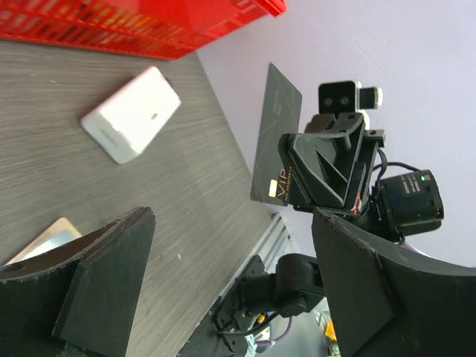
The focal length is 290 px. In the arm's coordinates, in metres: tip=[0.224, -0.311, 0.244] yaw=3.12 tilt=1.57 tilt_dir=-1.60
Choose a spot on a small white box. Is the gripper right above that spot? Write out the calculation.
Small white box: pixel (133, 113)
Where the gripper would land: (17, 298)
Offset right in the picture ≈ 0.017 m
Offset up in the picture ≈ 0.229 m
Picture right, in the arm's axes = (cos(yaw), sin(yaw)) = (cos(3.12), sin(3.12)) = (-1.000, 0.022)
Picture up, in the arm's axes = (-sin(yaw), cos(yaw)) = (-0.022, -1.000)
Move = offset right × picture right + offset up × picture up = 0.017 × (-1.000, 0.022) + 0.229 × (-0.022, -1.000) = (-0.022, -0.229) m
Target = tip + move = (0.224, -0.311) + (-0.022, -0.229) = (0.202, -0.540) m
Length of the move = √((-0.022)² + (-0.229)²) = 0.230 m
Lined up (within 0.02 m)? 0.230 ≥ 0.02, so no
